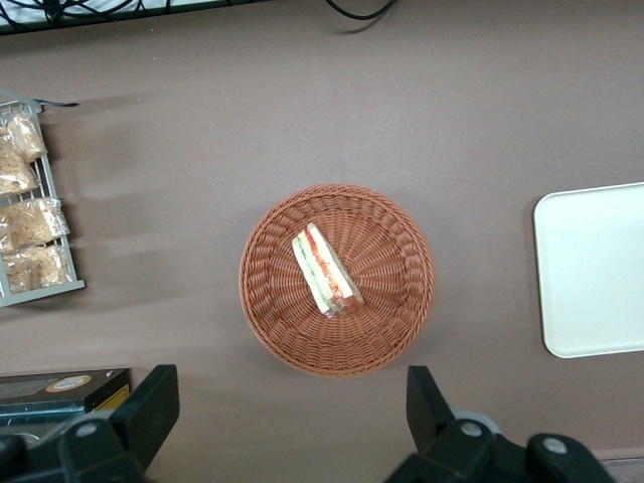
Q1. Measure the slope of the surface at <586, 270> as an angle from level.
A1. roughly 0 deg

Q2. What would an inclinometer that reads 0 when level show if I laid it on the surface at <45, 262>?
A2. roughly 21 deg

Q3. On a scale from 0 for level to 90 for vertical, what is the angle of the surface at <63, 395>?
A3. roughly 88 deg

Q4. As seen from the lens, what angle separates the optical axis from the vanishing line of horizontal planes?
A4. roughly 86 deg

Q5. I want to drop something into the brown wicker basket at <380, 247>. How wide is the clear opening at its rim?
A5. roughly 273 mm

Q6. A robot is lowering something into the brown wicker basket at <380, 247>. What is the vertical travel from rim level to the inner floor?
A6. roughly 44 mm

